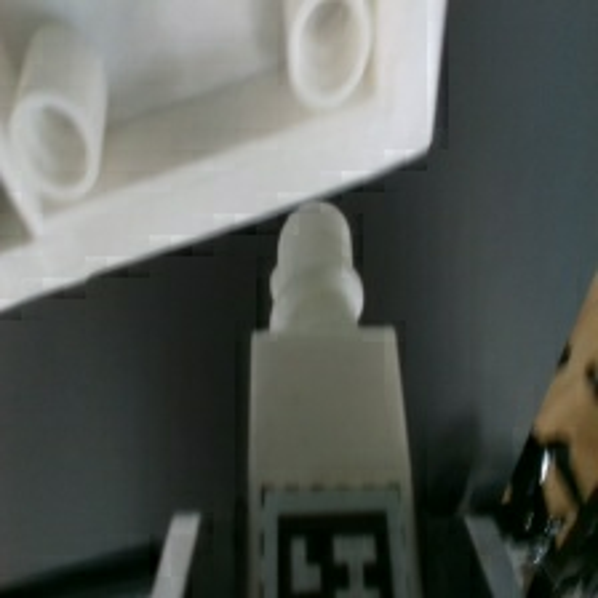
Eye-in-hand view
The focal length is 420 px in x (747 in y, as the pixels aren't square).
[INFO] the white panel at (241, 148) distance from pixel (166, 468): 25.7 cm
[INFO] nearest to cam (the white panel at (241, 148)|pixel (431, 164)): The white panel at (241, 148)
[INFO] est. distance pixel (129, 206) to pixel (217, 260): 7.9 cm
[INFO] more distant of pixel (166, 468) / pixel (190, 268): Pixel (166, 468)
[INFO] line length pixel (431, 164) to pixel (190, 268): 15.2 cm
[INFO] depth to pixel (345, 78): 17.5 cm
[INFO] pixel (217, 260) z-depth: 26.7 cm
